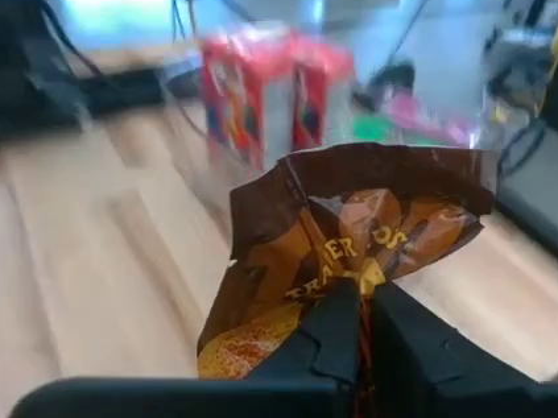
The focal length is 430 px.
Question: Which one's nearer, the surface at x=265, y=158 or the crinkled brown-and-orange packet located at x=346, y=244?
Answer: the crinkled brown-and-orange packet located at x=346, y=244

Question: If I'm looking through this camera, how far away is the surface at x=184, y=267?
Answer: roughly 35 centimetres

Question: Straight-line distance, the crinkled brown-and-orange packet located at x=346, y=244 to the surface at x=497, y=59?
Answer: roughly 312 centimetres

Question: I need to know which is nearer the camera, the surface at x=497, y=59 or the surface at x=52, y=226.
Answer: the surface at x=52, y=226

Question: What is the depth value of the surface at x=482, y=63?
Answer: roughly 273 centimetres

